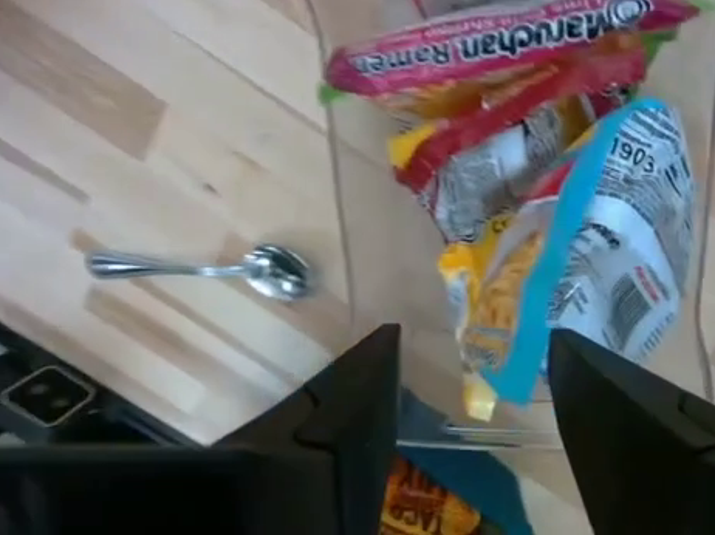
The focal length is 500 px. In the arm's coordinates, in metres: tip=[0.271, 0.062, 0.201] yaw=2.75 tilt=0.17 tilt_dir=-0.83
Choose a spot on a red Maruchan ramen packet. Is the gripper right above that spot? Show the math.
Red Maruchan ramen packet: at (516, 31)
Going straight down, the gripper lands at: (489, 269)
Gap right in the image ≈ 0.004 m
Gap up in the image ≈ 0.077 m
Image right, in the arm's axes = (cos(yaw), sin(yaw)) = (cos(2.75), sin(2.75)) = (-0.924, 0.382)
Image up, in the arm's axes = (-sin(yaw), cos(yaw)) = (-0.382, -0.924)
Move = gap right × image right + gap up × image up = 0.004 × (-0.924, 0.382) + 0.077 × (-0.382, -0.924) = (-0.033, -0.070) m
Goal = tip + move = (0.271, 0.062) + (-0.033, -0.070) = (0.238, -0.008) m
Distance to move = √((-0.033)² + (-0.070)²) = 0.077 m
Lined up (within 0.02 m)? 0.077 ≥ 0.02, so no
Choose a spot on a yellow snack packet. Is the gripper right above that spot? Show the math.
Yellow snack packet: at (486, 316)
Going straight down, the gripper lands at: (489, 269)
Gap right in the image ≈ -0.001 m
Gap up in the image ≈ -0.013 m
Image right, in the arm's axes = (cos(yaw), sin(yaw)) = (cos(2.75), sin(2.75)) = (-0.924, 0.382)
Image up, in the arm's axes = (-sin(yaw), cos(yaw)) = (-0.382, -0.924)
Move = gap right × image right + gap up × image up = -0.001 × (-0.924, 0.382) + (-0.013) × (-0.382, -0.924) = (0.006, 0.012) m
Goal = tip + move = (0.271, 0.062) + (0.006, 0.012) = (0.277, 0.074) m
Distance to move = √(0.006² + 0.012²) = 0.013 m
Lined up (within 0.02 m)? 0.013 < 0.02, so yes
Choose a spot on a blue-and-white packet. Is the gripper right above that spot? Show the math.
Blue-and-white packet: at (626, 235)
Going straight down, the gripper lands at: (489, 269)
Gap right in the image ≈ 0.041 m
Gap up in the image ≈ 0.013 m
Image right, in the arm's axes = (cos(yaw), sin(yaw)) = (cos(2.75), sin(2.75)) = (-0.924, 0.382)
Image up, in the arm's axes = (-sin(yaw), cos(yaw)) = (-0.382, -0.924)
Move = gap right × image right + gap up × image up = 0.041 × (-0.924, 0.382) + 0.013 × (-0.382, -0.924) = (-0.043, 0.004) m
Goal = tip + move = (0.271, 0.062) + (-0.043, 0.004) = (0.228, 0.066) m
Distance to move = √((-0.043)² + 0.004²) = 0.043 m
Lined up (within 0.02 m)? 0.043 ≥ 0.02, so no
